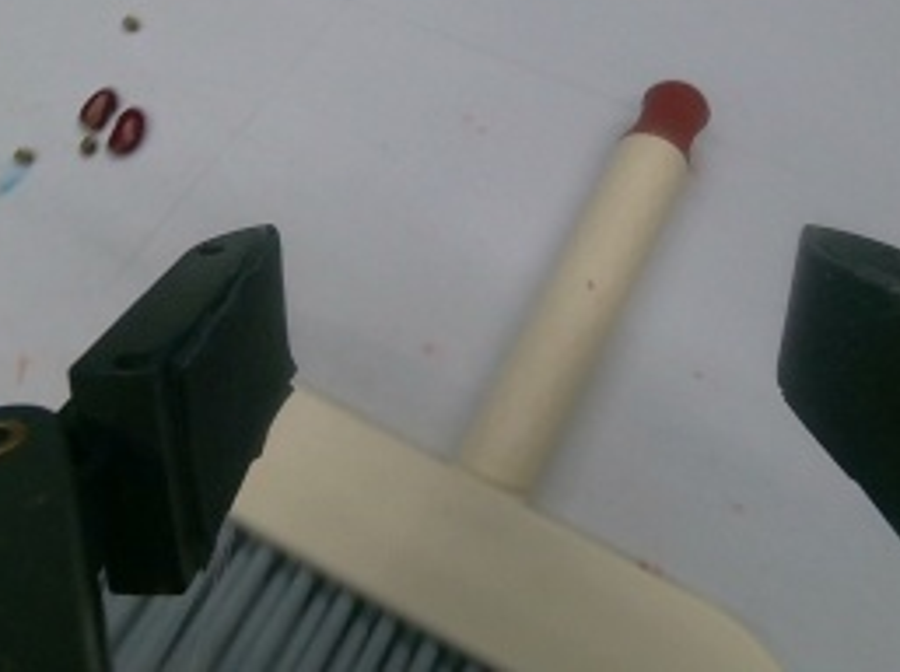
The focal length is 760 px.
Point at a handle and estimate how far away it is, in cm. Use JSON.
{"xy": [516, 432], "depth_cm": 19.2}
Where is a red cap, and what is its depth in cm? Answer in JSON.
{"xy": [674, 106], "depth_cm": 25.1}
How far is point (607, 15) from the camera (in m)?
0.284
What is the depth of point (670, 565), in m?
0.181
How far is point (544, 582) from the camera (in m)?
0.162
